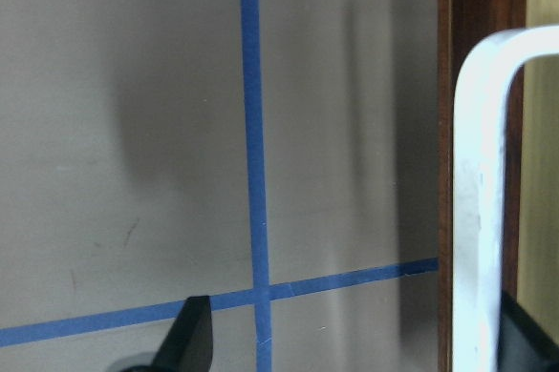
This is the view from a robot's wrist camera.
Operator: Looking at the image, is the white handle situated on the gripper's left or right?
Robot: Right
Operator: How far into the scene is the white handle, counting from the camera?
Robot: 5.2 inches
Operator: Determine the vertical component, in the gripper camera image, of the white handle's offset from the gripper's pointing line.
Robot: Up: 3.3 inches
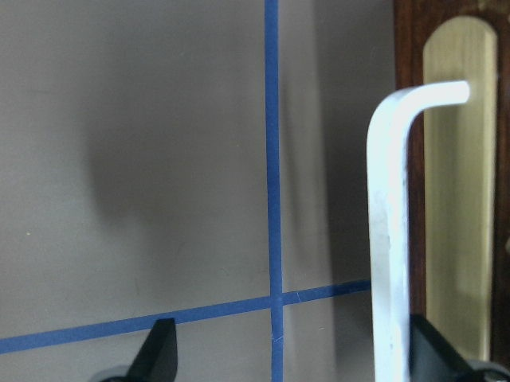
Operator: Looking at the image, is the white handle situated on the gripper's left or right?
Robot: Right
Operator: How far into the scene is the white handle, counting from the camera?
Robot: 5.4 inches
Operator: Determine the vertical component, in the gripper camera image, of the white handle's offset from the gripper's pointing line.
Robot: Up: 3.5 inches
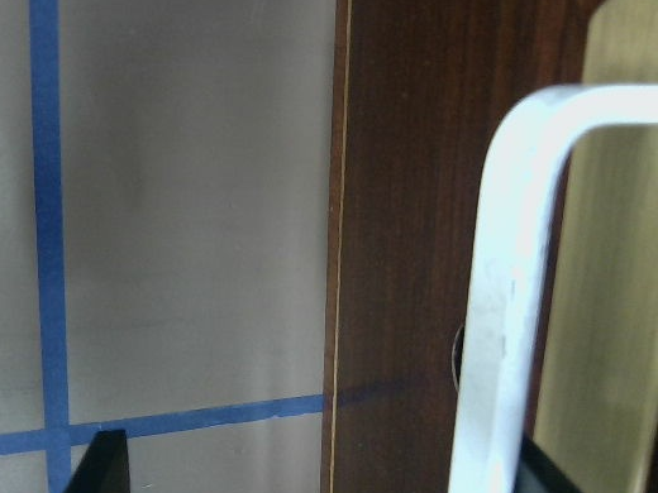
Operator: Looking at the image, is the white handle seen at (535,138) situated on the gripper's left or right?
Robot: Right
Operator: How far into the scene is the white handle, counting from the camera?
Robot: 4.3 inches
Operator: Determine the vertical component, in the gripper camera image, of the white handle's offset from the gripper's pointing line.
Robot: Up: 3.1 inches
